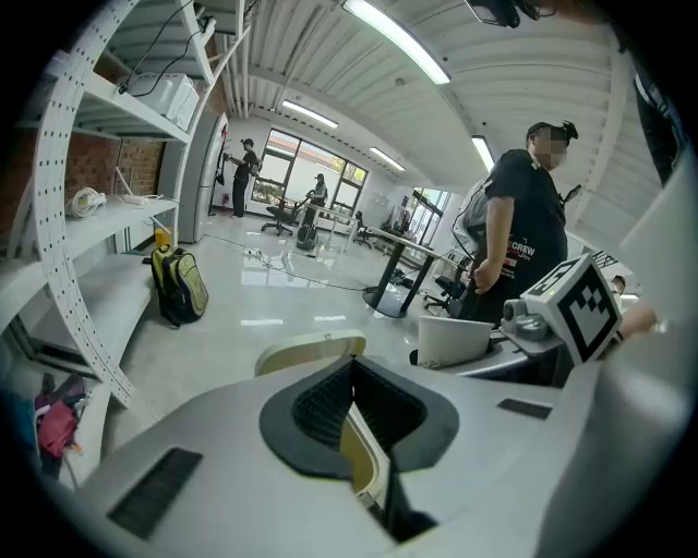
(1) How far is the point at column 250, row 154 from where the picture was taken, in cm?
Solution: 262.6 cm
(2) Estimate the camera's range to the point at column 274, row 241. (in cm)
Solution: 248.5 cm
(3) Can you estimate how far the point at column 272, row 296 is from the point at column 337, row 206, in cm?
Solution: 445.4 cm
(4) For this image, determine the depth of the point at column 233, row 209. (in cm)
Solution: 305.5 cm
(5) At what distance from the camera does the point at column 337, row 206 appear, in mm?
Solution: 4975 mm
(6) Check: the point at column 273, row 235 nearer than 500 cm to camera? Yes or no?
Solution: yes
